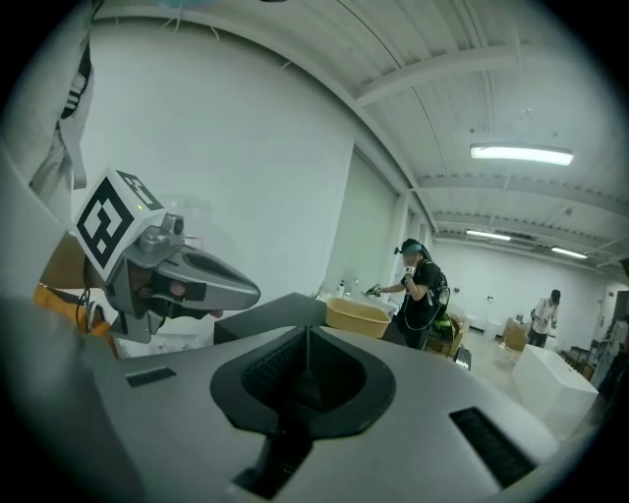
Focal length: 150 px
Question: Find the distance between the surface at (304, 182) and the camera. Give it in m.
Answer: 1.07 m

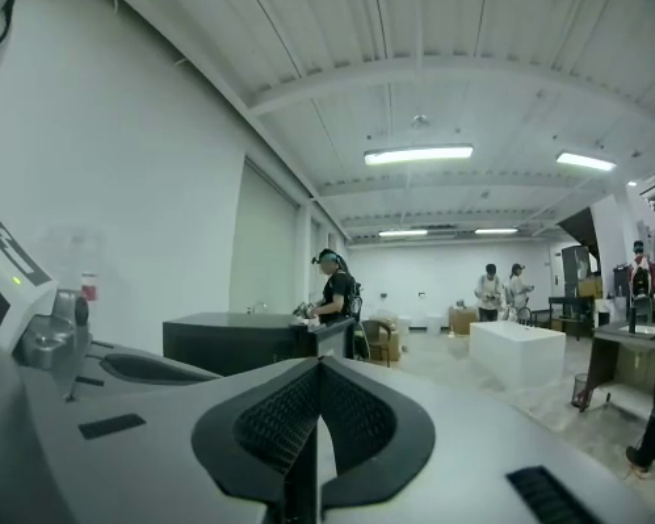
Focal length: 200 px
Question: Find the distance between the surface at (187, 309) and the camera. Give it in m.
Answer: 1.13 m

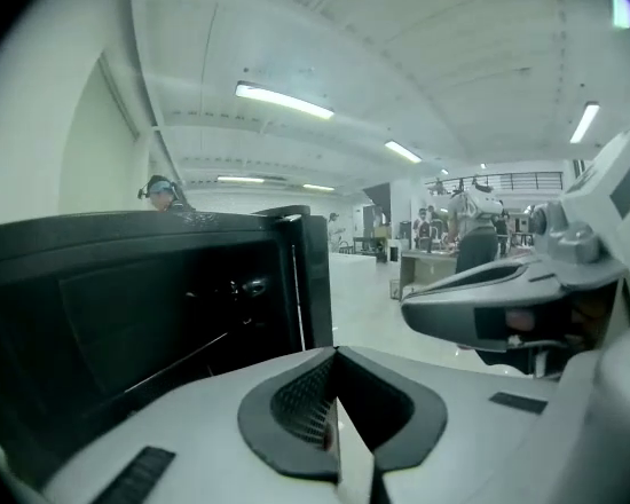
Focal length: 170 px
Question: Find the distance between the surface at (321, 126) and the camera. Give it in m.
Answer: 2.55 m

